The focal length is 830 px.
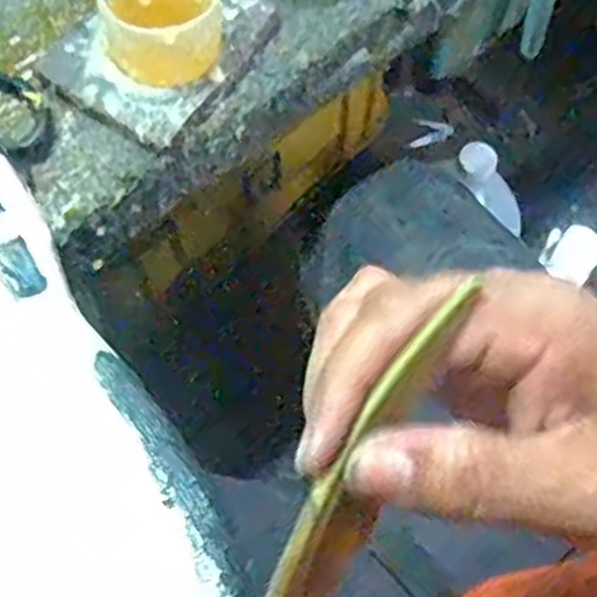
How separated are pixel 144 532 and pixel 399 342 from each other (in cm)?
11.3

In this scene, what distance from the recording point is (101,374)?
294 millimetres

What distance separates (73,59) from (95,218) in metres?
0.095

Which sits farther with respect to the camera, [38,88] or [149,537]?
[38,88]

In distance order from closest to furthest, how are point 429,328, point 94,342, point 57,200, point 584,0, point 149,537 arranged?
point 429,328 < point 149,537 < point 94,342 < point 57,200 < point 584,0

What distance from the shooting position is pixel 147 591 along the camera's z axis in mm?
252

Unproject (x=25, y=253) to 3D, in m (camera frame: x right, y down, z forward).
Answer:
(-0.101, -0.016, 0.311)

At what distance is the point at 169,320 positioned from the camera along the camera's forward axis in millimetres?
513

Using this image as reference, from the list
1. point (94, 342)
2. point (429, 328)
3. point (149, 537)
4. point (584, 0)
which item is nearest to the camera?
point (429, 328)

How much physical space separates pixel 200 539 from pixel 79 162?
0.971 ft

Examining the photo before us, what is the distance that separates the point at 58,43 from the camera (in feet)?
1.661

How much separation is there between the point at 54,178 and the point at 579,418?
366mm

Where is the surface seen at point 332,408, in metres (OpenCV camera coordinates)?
(0.008, 0.028, 0.205)

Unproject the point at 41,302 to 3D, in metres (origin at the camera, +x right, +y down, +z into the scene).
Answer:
(-0.093, 0.002, 0.303)

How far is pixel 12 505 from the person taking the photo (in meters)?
0.257

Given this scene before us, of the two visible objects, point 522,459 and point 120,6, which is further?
point 120,6

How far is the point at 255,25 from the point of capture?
511mm

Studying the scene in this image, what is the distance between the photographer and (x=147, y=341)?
0.509 meters

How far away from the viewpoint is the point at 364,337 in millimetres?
205

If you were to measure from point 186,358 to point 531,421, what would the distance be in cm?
32.7

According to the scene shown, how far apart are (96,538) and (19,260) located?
0.109 m

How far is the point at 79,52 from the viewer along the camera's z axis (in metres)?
0.502

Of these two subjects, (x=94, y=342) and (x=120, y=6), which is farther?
(x=120, y=6)
